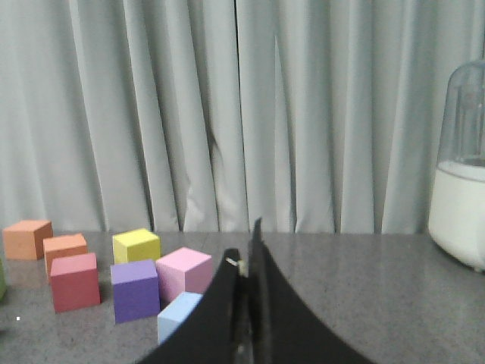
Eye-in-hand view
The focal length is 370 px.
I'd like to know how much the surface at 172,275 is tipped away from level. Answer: Around 89 degrees
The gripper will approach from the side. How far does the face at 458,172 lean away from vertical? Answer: Around 49 degrees
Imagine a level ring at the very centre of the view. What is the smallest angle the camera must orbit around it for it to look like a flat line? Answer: Around 13 degrees
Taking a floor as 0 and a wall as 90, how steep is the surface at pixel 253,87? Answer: Around 88 degrees
